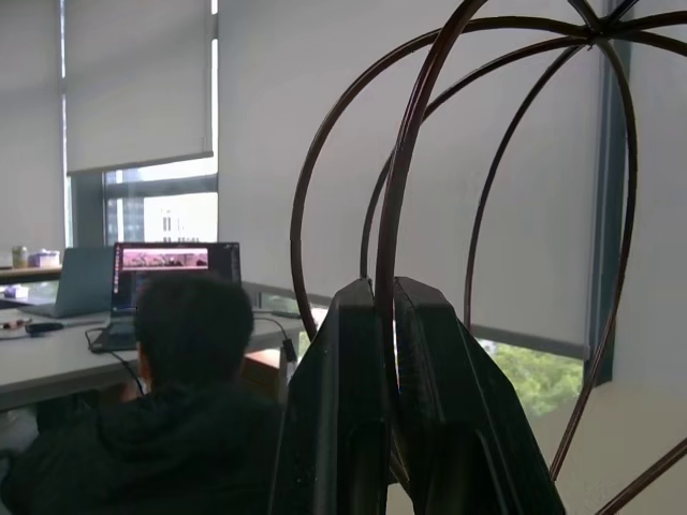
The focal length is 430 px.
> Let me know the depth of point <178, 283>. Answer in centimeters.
61.0 cm from the camera.
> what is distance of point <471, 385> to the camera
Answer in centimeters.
6.3 cm.
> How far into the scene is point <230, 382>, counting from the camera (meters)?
About 0.563 m.
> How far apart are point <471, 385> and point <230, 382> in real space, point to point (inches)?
Straight line: 21.6 in.
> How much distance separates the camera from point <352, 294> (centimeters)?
That's 8.1 cm.
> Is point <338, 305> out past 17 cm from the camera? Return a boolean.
False
